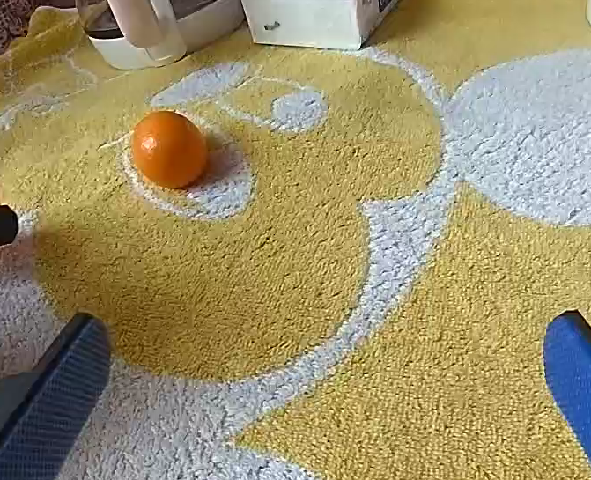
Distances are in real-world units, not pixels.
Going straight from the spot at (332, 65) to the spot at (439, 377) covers 0.24 metres.
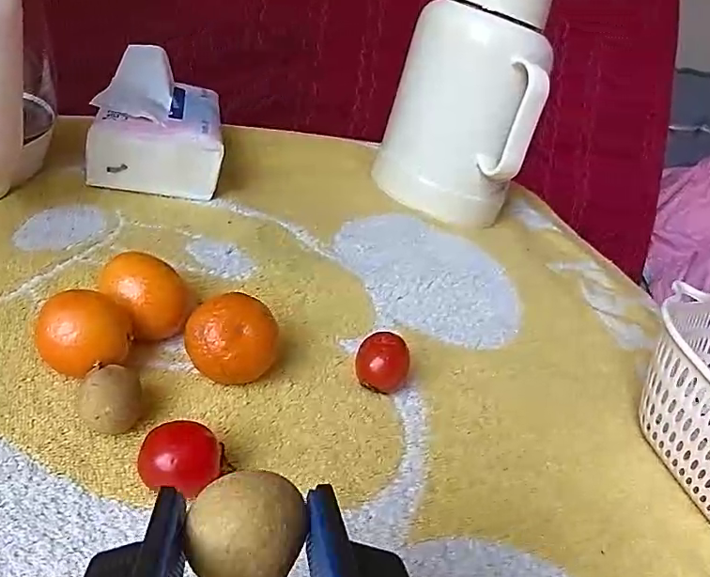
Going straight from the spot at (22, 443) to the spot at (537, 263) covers 0.41 metres.
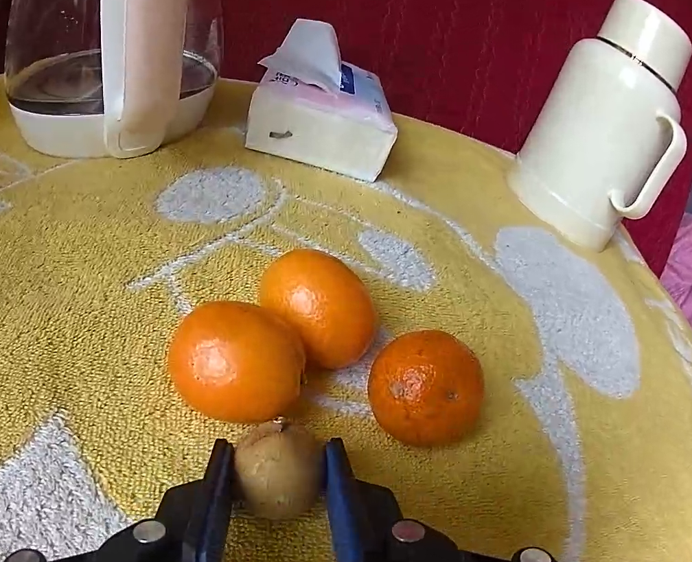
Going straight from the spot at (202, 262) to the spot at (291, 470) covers 0.10 metres.
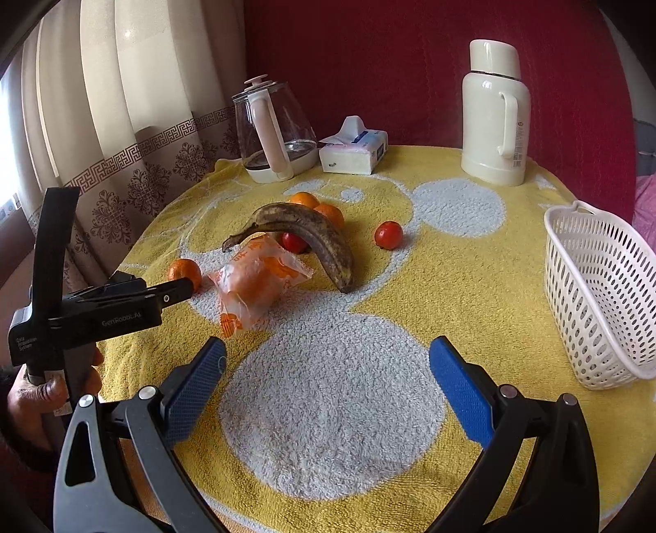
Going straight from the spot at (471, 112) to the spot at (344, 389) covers 0.42 metres.
